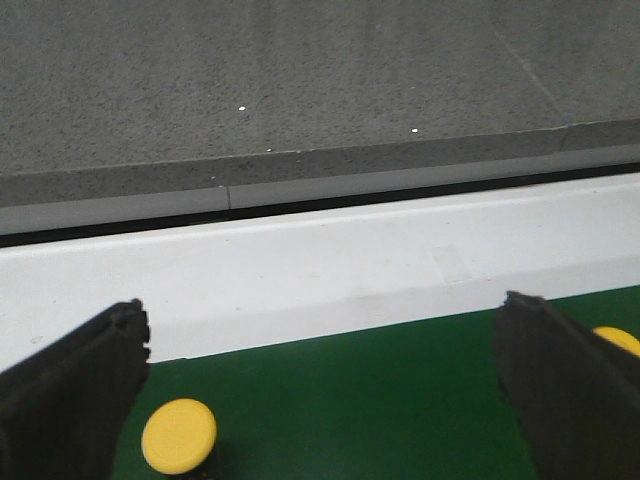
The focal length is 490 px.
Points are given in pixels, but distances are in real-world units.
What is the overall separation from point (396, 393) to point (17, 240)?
426 millimetres

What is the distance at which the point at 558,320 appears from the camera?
83 millimetres

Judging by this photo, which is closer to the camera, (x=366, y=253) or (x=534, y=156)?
(x=366, y=253)

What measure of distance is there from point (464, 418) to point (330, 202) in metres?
0.292

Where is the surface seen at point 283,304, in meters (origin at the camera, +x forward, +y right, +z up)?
(0.476, -0.036, -0.084)

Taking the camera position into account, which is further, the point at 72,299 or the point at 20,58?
the point at 20,58

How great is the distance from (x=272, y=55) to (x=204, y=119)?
0.148 metres

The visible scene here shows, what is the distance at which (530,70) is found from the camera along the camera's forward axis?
604 millimetres

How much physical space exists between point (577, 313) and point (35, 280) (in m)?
0.499

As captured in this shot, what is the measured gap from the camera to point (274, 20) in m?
0.674

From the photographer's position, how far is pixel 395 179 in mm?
564

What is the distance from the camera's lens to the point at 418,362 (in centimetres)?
37.0

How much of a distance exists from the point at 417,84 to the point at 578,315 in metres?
0.311

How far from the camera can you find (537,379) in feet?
0.287

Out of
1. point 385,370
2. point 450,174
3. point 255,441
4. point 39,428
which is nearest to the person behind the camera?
point 39,428

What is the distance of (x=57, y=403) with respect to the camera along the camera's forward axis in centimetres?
6.9

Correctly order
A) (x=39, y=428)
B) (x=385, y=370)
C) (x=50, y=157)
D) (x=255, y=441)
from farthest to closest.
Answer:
(x=50, y=157), (x=385, y=370), (x=255, y=441), (x=39, y=428)

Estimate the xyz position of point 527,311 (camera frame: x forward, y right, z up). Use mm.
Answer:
(91, 38, -17)

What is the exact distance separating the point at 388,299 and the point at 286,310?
0.331 ft

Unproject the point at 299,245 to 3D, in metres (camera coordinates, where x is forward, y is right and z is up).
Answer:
(0.530, -0.023, -0.030)

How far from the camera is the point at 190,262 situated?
0.510 meters

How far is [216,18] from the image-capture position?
67.1 centimetres

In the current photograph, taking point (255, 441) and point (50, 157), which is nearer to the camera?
point (255, 441)
